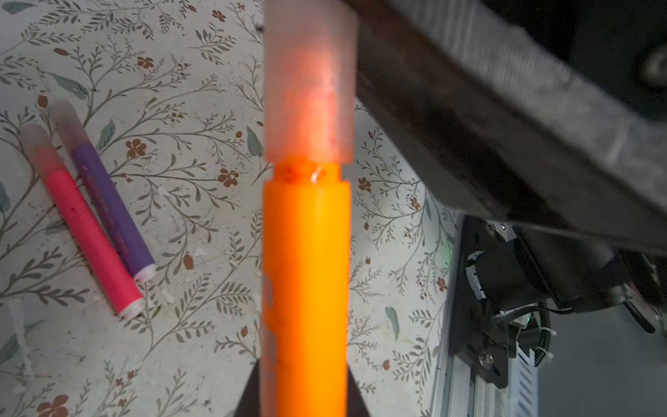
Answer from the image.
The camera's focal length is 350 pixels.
Is the camera more than 16 cm away from the spot at <625, 4>?
a: Yes b: No
-> b
Which one's further back, the spot at <399, 195> or the spot at <112, 238>?
a: the spot at <112, 238> b: the spot at <399, 195>
-> b
Which is nearer to the camera, would you say: the spot at <132, 330> or the spot at <607, 77>?
a: the spot at <607, 77> b: the spot at <132, 330>
-> a
dist the spot at <399, 195> to the spot at <112, 238>?
a: 14 cm b: 31 cm c: 7 cm
-> b
How far is the spot at <647, 165> from me, looking through this camera?
a: 6 cm b: 2 cm c: 1 cm d: 3 cm
-> a
